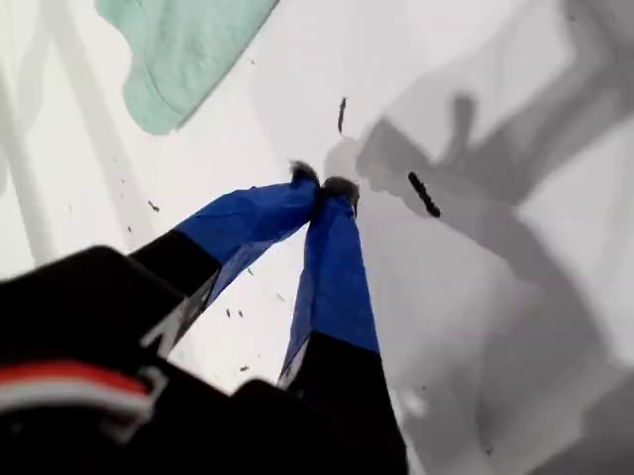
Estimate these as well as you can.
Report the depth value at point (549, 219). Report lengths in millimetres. 131 mm.
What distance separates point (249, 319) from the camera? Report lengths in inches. 8.9 in.
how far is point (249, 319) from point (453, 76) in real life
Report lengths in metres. 0.139 m.
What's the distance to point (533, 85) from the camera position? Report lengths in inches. 5.0 in.
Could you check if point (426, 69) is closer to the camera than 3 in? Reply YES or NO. NO.
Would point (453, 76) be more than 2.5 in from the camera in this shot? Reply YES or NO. YES.
